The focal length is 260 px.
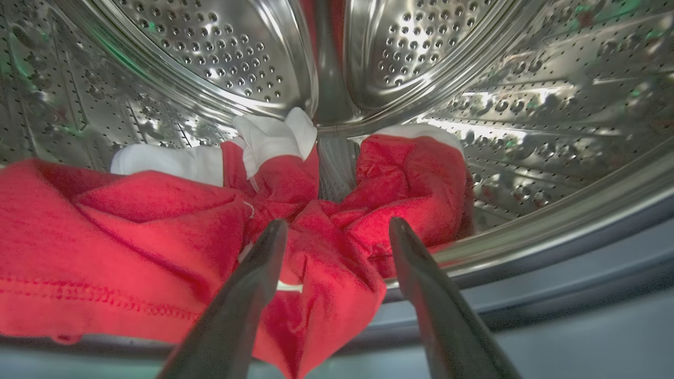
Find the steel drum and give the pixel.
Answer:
(421, 63)

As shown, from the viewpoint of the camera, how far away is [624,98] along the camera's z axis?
0.19m
